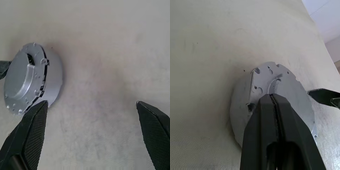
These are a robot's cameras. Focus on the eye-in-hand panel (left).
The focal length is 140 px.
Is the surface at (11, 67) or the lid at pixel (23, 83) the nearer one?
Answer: The lid at pixel (23, 83)
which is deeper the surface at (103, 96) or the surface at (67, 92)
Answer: The surface at (67, 92)
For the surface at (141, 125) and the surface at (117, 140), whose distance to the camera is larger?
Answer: The surface at (117, 140)
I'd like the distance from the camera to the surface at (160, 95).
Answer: 11.2 centimeters
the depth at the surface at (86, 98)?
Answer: 15.2 centimeters
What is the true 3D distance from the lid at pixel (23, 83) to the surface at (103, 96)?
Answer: 8.6 centimeters
